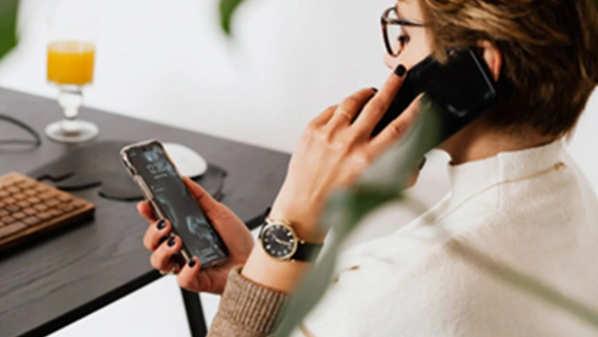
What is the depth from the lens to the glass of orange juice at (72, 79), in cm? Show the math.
Opposite edges: (68, 22), (72, 143)
Real size parallel to the image plane ≈ 20.0 cm
Apparent size = √((72 - 68)² + (143 - 22)²) = 121 px
Focal length ≈ 1070 px
Distance = focal length × real size / apparent size = 1070 × 20.0 / 121 = 176.9 cm
